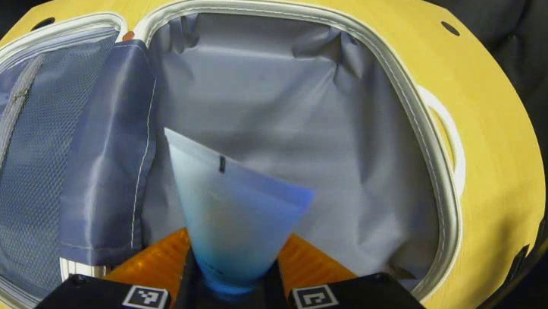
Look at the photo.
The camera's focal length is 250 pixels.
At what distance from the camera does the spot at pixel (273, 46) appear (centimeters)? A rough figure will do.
21 cm
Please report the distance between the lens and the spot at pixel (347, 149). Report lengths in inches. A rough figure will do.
7 in
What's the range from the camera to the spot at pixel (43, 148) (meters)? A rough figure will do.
0.10 m
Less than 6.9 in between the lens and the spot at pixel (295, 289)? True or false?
True
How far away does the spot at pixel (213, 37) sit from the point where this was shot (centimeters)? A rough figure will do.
19 cm
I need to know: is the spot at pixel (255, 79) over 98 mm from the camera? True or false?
True
